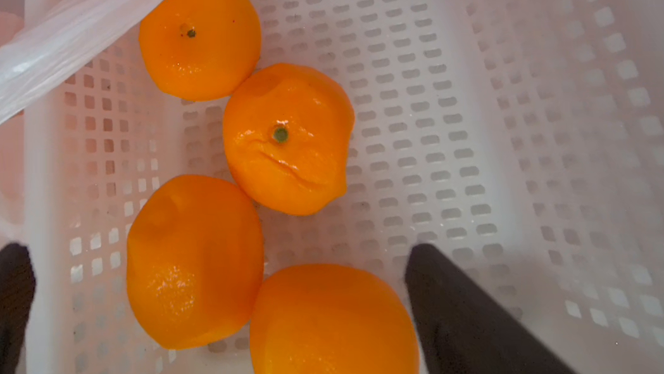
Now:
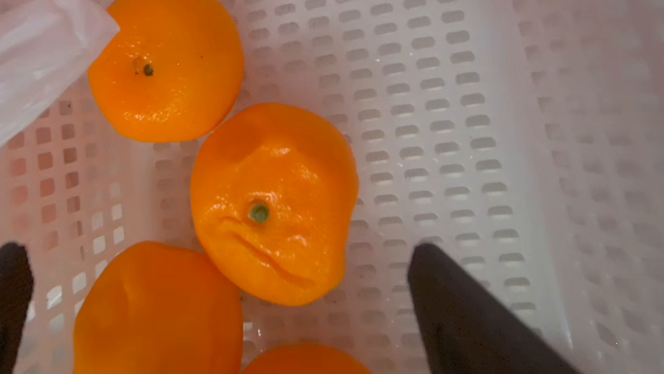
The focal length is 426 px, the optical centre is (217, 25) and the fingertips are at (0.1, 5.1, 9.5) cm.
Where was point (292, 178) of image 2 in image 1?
[305, 106]
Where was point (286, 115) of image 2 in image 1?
[298, 68]
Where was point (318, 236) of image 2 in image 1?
[326, 149]
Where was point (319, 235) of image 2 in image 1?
[327, 148]
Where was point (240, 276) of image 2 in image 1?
[264, 191]
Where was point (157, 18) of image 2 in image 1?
out of view
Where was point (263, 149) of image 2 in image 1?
[282, 86]
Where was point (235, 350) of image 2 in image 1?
[259, 263]
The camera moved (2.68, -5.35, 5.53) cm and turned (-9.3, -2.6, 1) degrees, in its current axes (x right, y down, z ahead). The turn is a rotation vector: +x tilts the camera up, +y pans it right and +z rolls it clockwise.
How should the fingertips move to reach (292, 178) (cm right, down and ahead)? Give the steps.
Match in image 1: (305, 106)
Lens distortion: small
Without the rotation = (305, 106) rotated by (9.3, 2.6, -1) degrees = (325, 35)
Parallax in y = 35 − 178 = -143 px
Pixels from centre = 35 − 25 = 10 px
Depth = (focal length × move down − pixels from centre × move ahead) ÷ parallax = (426 × (-5.35) − 10 × 5.53) ÷ (-143) = (-2279.1 − 55.3) ÷ (-143) = -2334.4 ÷ (-143) = 16.3 cm
Right of the camera ≈ 2.9 cm
Down from the camera ≈ 5.5 cm
From the fingertips = (right, down, depth) − fingertips = (2.9, 5.5, 16.3) − (0.1, 5.1, 9.5) = (2.8, 0.4, 6.8) cm
Is that point where the fingertips would close? no
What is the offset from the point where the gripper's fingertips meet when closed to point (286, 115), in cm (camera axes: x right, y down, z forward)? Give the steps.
Match in image 1: (298, 68)
Lens distortion: small
Without the rotation = (298, 68) rotated by (9.3, 2.6, -1) degrees = (318, -3)
Parallax in y = -3 − 115 = -118 px
Pixels from centre = -3 − 25 = -28 px
Depth = (focal length × move down − pixels from centre × move ahead) ÷ parallax = (426 × (-5.35) − (-28) × 5.53) ÷ (-118) = (-2279.1 − (-154.84)) ÷ (-118) = -2124.26 ÷ (-118) = 18.0 cm
Right of the camera ≈ 2.9 cm
Down from the camera ≈ 3.6 cm
From the fingertips = (right, down, depth) − fingertips = (2.9, 3.6, 18.0) − (0.1, 5.1, 9.5) = (2.8, -1.5, 8.5) cm
Is that point where the fingertips would close? no
